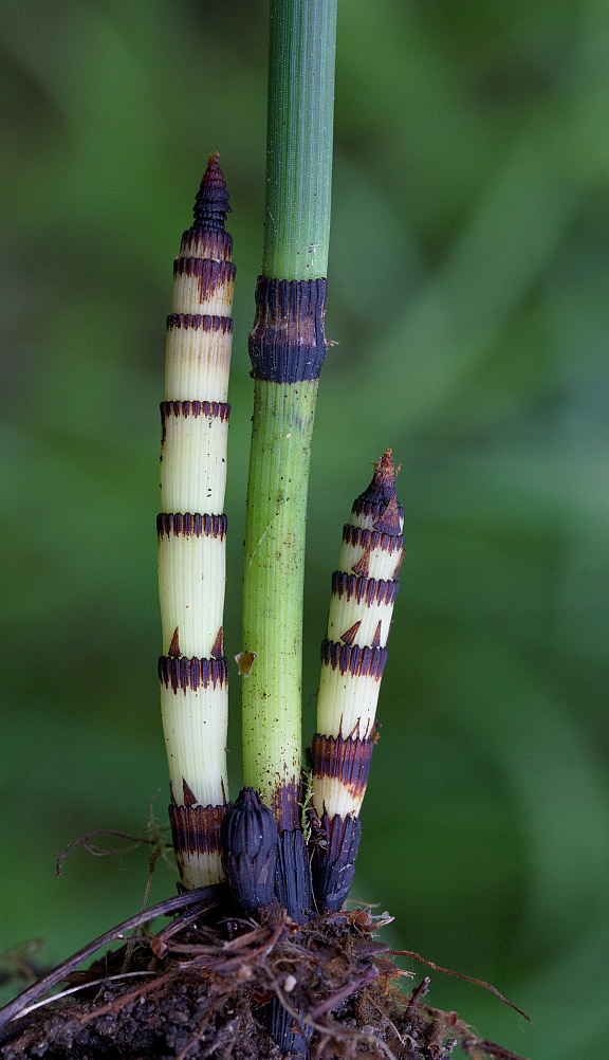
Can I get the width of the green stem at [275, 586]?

~0.6 centimeters

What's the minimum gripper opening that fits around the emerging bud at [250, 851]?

~0.5 centimeters

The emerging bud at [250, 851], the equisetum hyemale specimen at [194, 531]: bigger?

The equisetum hyemale specimen

